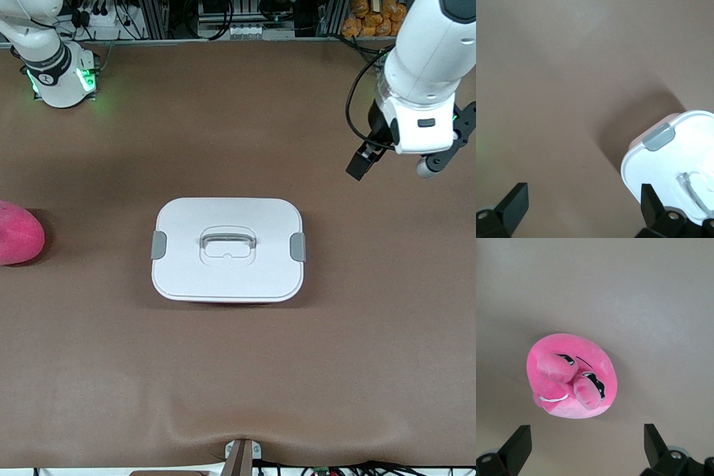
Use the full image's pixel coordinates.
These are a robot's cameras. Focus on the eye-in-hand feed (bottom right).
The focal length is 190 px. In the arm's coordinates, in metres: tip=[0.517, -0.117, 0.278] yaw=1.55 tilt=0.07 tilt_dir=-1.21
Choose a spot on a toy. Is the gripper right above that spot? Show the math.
Toy: at (572, 377)
Where the gripper would land: (597, 389)
Error right in the image ≈ -0.033 m
Error up in the image ≈ 0.017 m
Image right, in the arm's axes = (cos(yaw), sin(yaw)) = (cos(1.55), sin(1.55)) = (0.021, 1.000)
Image up, in the arm's axes = (-sin(yaw), cos(yaw)) = (-1.000, 0.021)
Move = error right · image right + error up · image up = -0.033 · (0.021, 1.000) + 0.017 · (-1.000, 0.021) = (-0.018, -0.033) m
Goal = tip + move = (0.517, -0.117) + (-0.018, -0.033) = (0.499, -0.150) m
Distance to move = √((-0.018)² + (-0.033)²) = 0.038 m
Lined up (within 0.02 m)? 0.038 ≥ 0.02, so no
